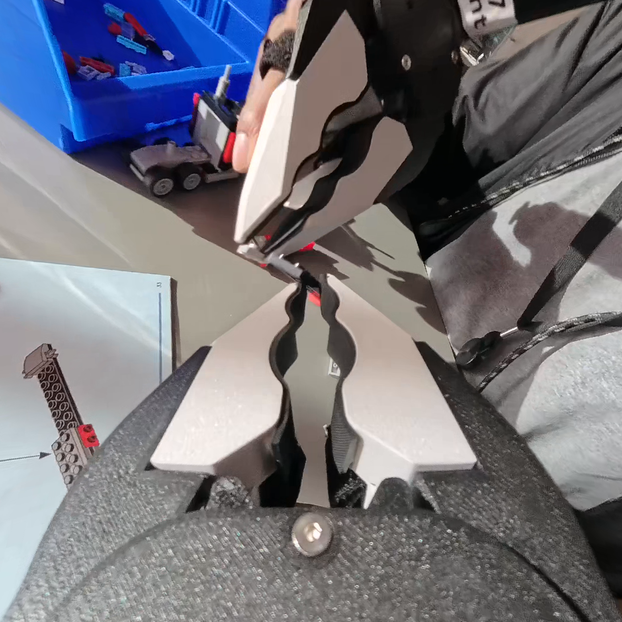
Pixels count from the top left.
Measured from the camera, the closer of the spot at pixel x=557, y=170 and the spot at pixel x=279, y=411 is the spot at pixel x=279, y=411.
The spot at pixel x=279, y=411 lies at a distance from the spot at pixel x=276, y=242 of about 3.3 in.
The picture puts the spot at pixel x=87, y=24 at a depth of 11.9 in.
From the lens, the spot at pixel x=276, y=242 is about 5.5 in away.
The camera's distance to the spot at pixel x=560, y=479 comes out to 9.3 in.
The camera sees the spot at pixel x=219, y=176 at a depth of 10.6 in.
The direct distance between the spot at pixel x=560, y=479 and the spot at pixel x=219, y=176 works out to 14.0 in.
